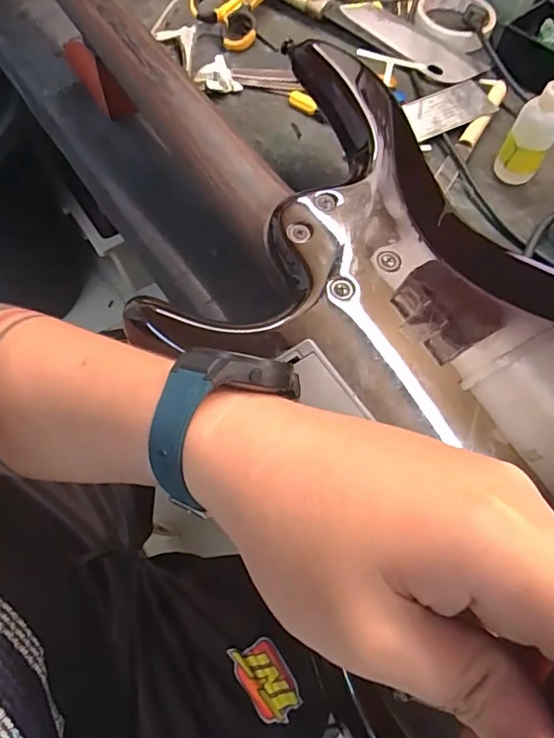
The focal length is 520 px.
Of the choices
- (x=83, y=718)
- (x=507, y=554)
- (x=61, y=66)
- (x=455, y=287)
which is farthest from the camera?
(x=455, y=287)

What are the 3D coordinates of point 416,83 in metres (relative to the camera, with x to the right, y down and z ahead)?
(0.148, -0.302, 0.541)

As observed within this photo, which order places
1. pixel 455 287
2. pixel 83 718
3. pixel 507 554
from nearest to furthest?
pixel 507 554 < pixel 83 718 < pixel 455 287

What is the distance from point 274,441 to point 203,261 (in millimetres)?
289

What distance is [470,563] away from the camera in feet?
0.42

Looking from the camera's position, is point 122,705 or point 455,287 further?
point 455,287

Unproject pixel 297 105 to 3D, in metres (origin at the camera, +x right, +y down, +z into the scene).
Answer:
(0.021, -0.265, 0.515)

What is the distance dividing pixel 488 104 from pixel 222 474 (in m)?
0.49

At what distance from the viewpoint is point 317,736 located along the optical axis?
44.1 centimetres

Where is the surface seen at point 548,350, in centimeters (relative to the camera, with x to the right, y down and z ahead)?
(47.6, -3.3, 89.6)

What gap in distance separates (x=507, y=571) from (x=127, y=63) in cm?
44.9

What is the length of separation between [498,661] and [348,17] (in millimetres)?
644

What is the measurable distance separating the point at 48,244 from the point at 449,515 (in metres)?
1.22

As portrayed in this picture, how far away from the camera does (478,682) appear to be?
144mm

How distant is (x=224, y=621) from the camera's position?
1.501 ft

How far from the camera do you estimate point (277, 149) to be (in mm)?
488

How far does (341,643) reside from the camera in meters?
0.14

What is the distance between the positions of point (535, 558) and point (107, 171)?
47.9 centimetres

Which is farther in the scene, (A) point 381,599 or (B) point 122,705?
(B) point 122,705

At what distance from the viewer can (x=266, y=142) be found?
49.5 cm

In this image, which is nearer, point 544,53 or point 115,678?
point 115,678

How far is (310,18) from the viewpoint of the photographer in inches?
22.89

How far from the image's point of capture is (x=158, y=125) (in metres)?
0.41
